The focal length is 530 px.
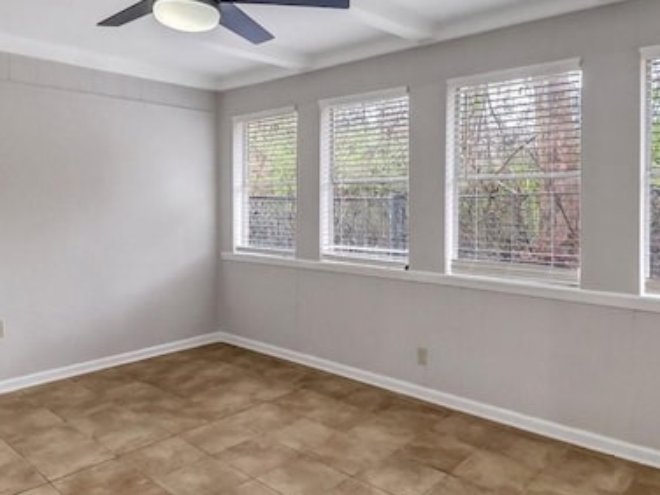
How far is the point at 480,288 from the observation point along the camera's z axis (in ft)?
11.7

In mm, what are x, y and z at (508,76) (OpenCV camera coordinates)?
(1145, -1103, 3316)

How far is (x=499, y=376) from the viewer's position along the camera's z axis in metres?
3.50

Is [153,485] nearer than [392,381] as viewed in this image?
Yes

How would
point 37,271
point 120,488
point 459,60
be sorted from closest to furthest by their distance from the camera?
point 120,488 → point 459,60 → point 37,271

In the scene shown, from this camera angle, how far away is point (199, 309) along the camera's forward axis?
5341 mm

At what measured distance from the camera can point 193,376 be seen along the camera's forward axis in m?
4.40

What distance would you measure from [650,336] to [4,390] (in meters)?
4.33

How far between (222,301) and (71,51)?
2.67 m

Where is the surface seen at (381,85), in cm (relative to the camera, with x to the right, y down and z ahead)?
(40, -125, 398)

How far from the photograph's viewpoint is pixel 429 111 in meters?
3.70

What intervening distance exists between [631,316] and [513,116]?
137 cm

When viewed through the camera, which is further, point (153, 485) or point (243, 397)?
point (243, 397)

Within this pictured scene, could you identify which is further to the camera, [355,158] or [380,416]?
[355,158]

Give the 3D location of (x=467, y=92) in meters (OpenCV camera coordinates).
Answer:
(0.95, -1.07, 3.56)

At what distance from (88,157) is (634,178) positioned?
3.99 meters

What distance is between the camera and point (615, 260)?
298 cm

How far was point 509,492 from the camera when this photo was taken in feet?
8.82

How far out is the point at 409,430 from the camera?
3.38m

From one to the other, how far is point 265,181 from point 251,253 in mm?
717

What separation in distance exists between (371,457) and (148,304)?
2727 mm

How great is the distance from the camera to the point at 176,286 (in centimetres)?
513

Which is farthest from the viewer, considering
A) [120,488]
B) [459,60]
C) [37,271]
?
[37,271]
